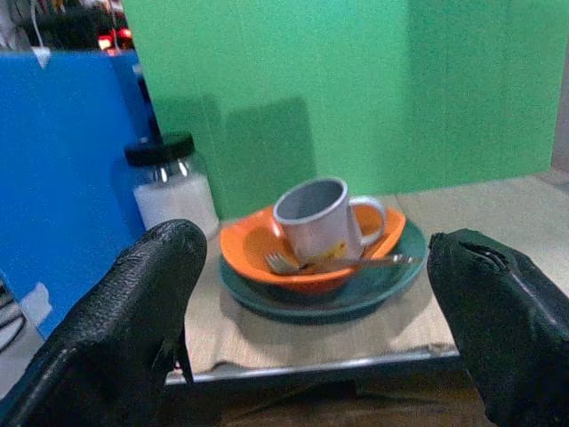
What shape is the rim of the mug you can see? Round
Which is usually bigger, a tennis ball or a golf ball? A tennis ball is usually bigger than a golf ball.
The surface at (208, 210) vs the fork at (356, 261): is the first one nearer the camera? No.
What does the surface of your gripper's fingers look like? They look black, wrinkled and slightly shiny.
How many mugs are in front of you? One
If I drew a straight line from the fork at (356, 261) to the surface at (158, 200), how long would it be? 30.0 centimeters.
